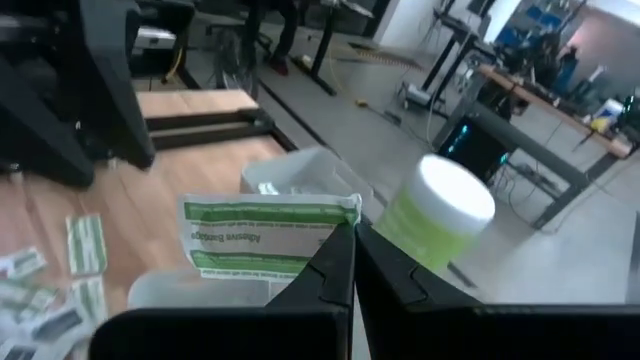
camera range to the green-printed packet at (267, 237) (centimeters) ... 11.5
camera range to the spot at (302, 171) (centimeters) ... 59.9
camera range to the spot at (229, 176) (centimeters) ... 56.3
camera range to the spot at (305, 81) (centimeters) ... 323.6
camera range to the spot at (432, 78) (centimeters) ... 383.1
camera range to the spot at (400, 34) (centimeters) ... 504.0
